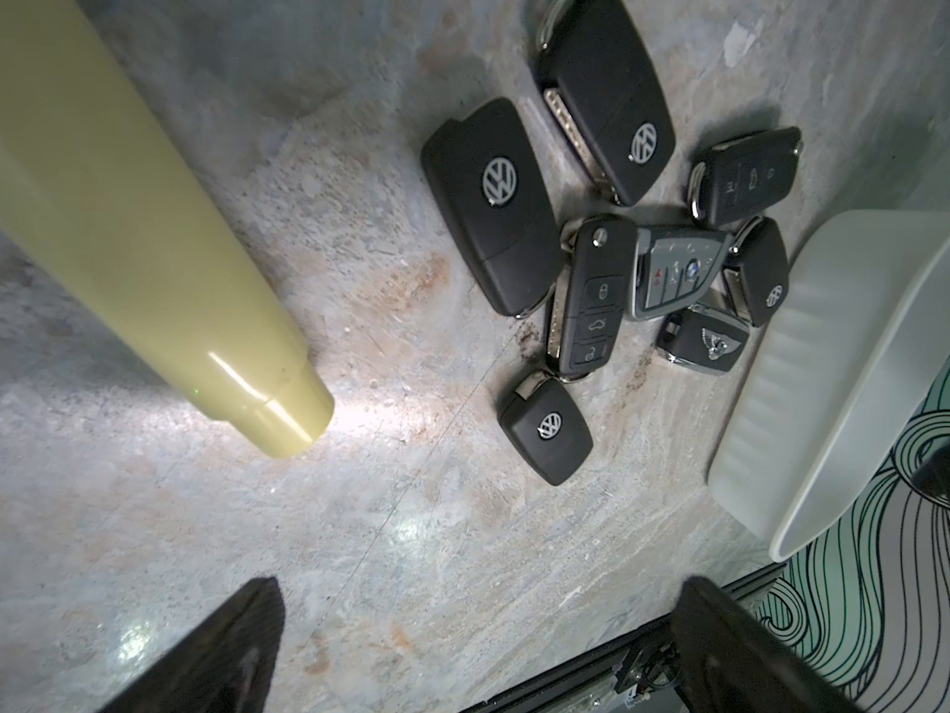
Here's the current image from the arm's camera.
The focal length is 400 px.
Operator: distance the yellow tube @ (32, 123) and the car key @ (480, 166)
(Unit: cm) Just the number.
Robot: 9.1
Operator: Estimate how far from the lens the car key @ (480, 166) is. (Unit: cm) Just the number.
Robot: 11.7
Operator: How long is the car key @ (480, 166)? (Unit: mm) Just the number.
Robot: 63
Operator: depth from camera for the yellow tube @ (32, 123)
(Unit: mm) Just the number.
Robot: 64
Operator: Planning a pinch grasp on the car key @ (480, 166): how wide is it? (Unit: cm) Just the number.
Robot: 3.4
